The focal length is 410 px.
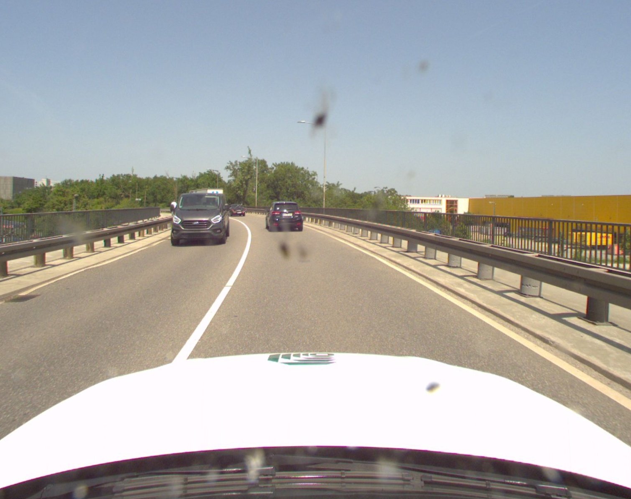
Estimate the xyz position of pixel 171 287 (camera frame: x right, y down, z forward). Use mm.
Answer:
(-2663, 683, 7487)

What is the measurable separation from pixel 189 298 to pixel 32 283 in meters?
3.67

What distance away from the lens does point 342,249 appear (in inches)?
519

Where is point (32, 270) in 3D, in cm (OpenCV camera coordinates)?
(-635, 45, 890)

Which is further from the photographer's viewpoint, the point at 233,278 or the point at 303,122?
the point at 303,122

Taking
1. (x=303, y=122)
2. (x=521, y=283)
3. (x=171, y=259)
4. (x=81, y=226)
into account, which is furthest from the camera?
(x=303, y=122)

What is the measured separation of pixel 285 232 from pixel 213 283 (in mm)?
12640

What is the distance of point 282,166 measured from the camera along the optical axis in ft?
246

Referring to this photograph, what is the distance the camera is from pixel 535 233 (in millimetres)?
10409

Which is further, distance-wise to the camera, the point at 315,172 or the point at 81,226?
the point at 315,172

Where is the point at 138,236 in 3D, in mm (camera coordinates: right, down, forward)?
(-7644, -566, 17165)

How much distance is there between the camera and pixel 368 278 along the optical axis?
8.19 m

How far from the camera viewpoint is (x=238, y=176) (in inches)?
2930

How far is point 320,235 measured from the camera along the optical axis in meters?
18.8

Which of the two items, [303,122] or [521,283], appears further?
[303,122]

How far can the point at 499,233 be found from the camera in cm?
1208

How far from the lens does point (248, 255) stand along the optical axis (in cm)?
1182

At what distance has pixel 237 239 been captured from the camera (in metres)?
17.2

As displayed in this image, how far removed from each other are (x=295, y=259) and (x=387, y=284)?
3681 millimetres

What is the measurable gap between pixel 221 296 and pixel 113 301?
5.60ft

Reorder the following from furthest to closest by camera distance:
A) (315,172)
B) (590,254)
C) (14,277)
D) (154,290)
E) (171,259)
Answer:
(315,172), (171,259), (590,254), (14,277), (154,290)

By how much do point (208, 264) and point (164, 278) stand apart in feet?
6.27

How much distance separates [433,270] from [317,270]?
243 cm
